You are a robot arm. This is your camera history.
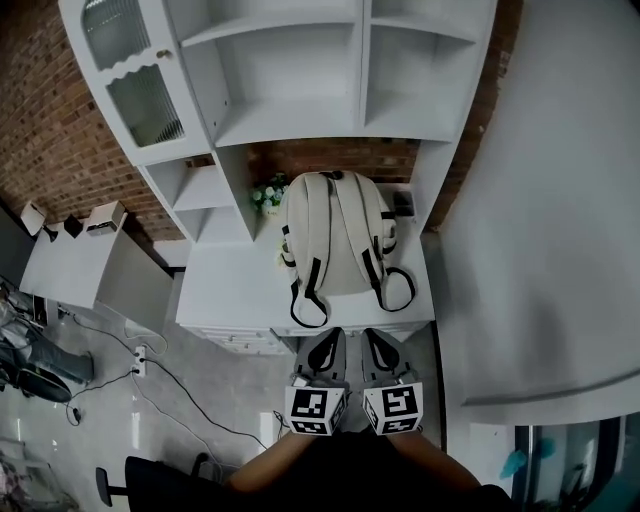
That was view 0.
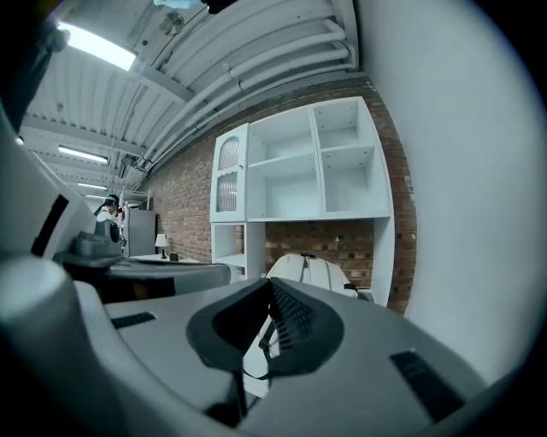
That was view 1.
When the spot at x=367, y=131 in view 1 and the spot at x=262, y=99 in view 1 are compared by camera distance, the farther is the spot at x=262, y=99 in view 1.
